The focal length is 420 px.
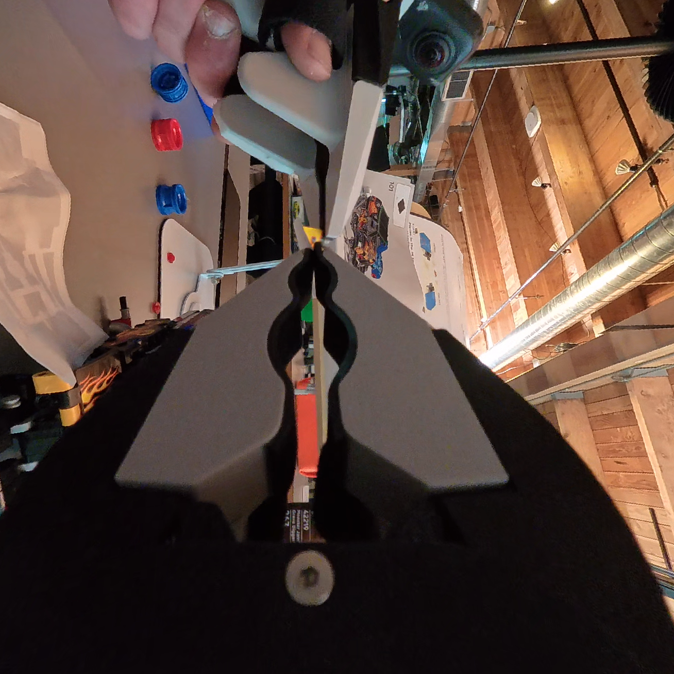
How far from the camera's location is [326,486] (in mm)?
340

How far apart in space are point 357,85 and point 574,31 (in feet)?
17.959

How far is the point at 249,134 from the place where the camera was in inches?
6.90

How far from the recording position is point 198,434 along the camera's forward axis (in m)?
0.072

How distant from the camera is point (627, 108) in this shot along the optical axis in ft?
11.525

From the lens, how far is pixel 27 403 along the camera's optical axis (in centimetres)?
20.0

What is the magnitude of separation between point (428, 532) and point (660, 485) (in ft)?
13.526

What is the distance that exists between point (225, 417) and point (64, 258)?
24.4 centimetres

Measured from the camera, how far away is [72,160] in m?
0.257

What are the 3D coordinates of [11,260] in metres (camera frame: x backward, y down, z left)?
(-0.196, -0.039, 0.165)

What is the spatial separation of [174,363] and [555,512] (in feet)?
0.232

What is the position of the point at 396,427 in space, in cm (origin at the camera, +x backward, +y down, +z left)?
(-7.5, 1.5, -1.0)

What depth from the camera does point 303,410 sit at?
1.856m

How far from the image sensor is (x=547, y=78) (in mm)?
4335

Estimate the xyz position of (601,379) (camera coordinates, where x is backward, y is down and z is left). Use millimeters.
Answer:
(-3956, 343, -2347)

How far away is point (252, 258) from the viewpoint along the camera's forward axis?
2.349m
